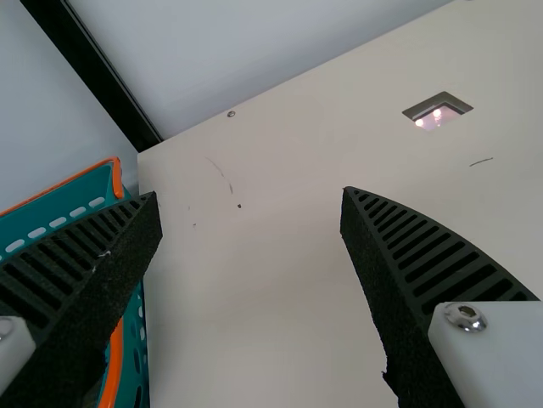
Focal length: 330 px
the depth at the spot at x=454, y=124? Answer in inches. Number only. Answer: 14.8
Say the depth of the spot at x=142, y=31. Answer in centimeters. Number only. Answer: 48.5
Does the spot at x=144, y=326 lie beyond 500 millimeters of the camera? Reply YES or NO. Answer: NO
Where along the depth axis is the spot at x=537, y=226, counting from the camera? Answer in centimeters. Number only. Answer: 26.9
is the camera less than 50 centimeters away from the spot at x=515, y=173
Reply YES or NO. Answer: YES
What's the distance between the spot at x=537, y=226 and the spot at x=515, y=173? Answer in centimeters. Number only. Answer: 6.1
